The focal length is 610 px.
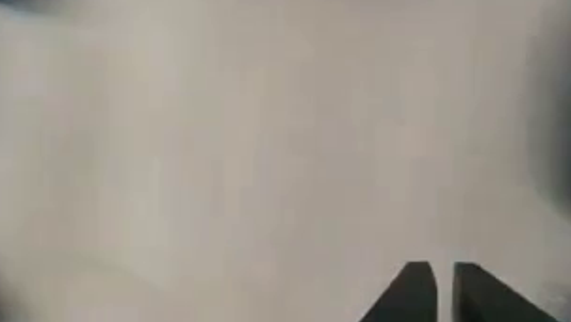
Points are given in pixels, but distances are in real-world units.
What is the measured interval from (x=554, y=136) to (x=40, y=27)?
0.308m

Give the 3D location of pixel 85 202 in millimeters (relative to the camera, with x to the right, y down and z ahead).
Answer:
(-118, 25, 388)

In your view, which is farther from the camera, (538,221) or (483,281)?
(538,221)

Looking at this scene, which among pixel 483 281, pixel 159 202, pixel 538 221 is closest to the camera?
pixel 483 281

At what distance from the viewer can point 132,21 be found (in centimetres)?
37.4

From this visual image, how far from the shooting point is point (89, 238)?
1.270 feet

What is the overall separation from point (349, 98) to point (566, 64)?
111mm

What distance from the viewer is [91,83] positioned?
1.266ft

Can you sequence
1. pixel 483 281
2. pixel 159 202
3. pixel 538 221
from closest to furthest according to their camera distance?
pixel 483 281 < pixel 538 221 < pixel 159 202

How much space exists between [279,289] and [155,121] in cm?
12.2

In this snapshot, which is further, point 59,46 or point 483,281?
point 59,46

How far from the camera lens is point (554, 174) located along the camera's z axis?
0.943 ft

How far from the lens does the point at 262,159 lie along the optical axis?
34.6cm

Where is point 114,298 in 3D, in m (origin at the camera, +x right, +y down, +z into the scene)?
(-0.101, 0.083, 0.381)

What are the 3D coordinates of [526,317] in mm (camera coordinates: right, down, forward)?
(32, 20, 76)

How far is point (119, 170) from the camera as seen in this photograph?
379 mm

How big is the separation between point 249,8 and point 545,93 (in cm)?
16.4

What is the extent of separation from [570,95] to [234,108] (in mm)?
179

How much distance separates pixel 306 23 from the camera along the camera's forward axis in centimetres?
33.2

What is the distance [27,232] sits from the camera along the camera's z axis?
40.3 cm

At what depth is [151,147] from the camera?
0.372 metres

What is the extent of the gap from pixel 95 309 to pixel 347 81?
8.16 inches
